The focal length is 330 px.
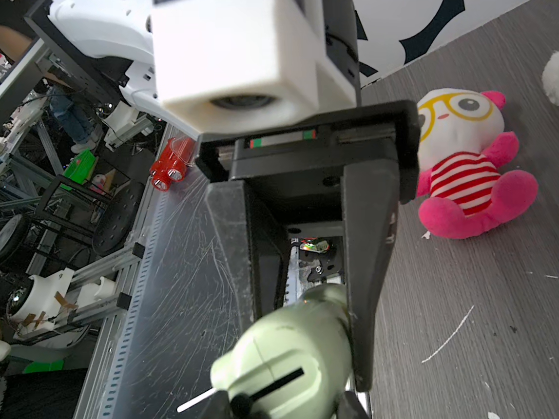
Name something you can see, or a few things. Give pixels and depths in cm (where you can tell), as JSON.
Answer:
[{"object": "prong", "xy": [195, 402]}, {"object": "striped plush", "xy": [469, 165], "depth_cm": 34.8}]

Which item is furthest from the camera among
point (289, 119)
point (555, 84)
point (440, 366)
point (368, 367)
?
point (555, 84)

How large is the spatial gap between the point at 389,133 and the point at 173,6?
98 millimetres

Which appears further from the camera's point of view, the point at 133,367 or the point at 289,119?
the point at 133,367

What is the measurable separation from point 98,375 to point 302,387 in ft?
2.333

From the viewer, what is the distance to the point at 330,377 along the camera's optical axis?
0.303 ft

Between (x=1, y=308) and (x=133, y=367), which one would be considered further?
(x=1, y=308)

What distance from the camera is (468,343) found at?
325 mm

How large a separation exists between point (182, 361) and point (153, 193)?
47.6 cm

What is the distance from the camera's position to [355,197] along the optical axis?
0.127 meters

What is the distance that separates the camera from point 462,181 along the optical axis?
1.129 ft

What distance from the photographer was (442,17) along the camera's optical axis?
591 millimetres

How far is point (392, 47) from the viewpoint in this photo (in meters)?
0.639

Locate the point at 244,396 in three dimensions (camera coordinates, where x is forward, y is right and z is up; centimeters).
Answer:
(9.5, -1.0, -5.1)

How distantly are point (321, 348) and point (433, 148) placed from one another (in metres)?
0.346

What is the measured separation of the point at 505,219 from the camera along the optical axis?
0.331 metres

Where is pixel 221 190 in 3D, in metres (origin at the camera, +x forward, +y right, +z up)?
(0.145, -0.025, 0.007)

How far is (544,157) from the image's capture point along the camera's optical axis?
0.370m
